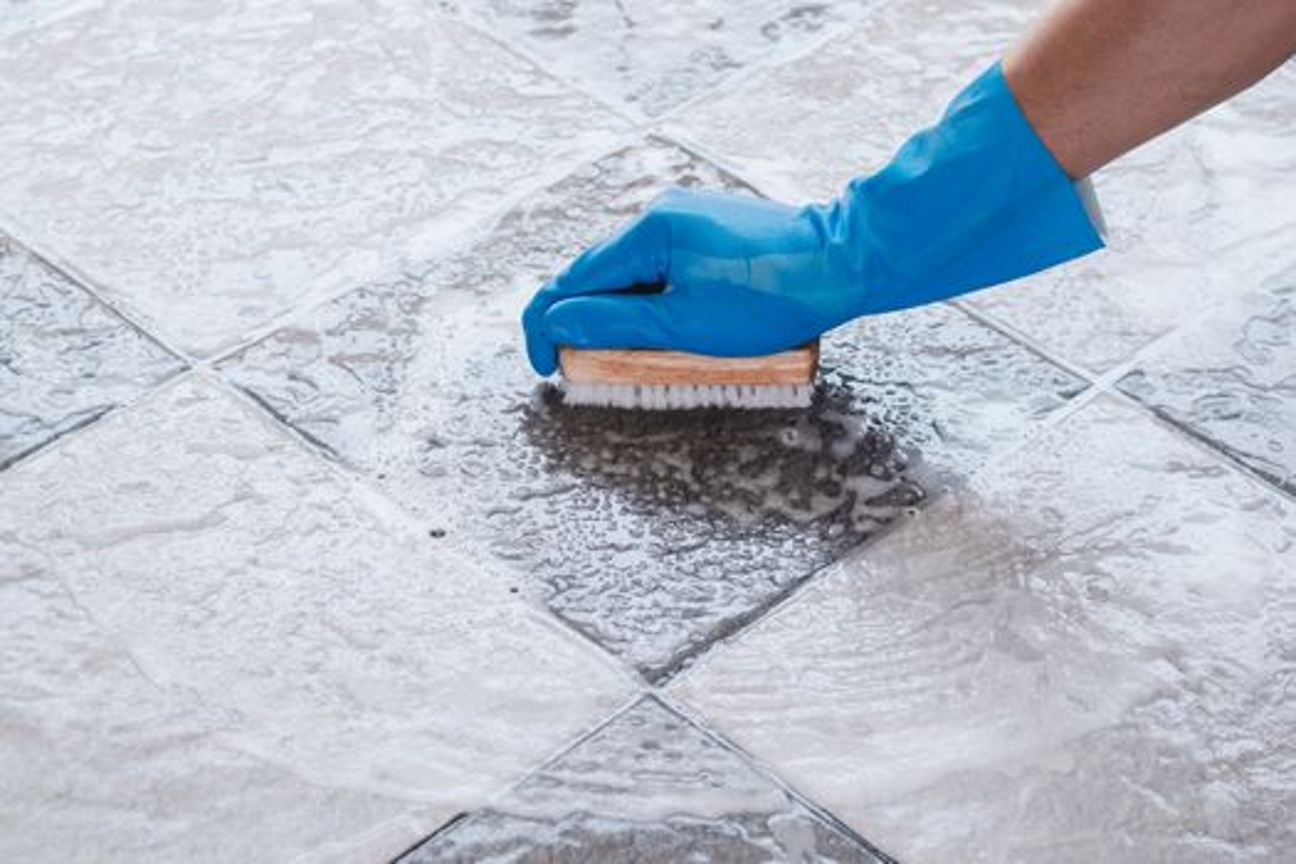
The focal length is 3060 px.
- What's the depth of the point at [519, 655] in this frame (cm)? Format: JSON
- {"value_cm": 140.7}
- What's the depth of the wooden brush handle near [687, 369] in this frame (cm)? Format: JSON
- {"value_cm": 151.7}
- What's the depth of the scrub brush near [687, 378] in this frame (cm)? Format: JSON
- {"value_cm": 152.2}
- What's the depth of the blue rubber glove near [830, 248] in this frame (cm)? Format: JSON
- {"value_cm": 150.0}
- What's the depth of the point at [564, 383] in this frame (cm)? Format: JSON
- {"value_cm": 153.9}
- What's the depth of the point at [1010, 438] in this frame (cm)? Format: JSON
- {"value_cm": 151.5}
